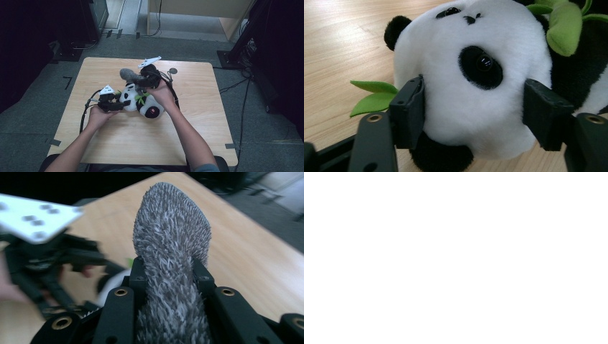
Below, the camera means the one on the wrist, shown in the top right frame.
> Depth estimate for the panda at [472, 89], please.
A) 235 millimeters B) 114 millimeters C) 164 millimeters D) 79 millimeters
D) 79 millimeters
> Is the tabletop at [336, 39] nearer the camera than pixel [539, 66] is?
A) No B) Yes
A) No
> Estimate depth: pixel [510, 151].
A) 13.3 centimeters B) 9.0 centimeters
B) 9.0 centimeters
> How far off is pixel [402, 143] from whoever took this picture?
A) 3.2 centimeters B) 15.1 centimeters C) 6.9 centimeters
C) 6.9 centimeters
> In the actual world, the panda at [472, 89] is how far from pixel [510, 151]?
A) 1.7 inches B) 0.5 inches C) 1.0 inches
A) 1.7 inches
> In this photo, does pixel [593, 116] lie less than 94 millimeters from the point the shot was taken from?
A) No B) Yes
B) Yes
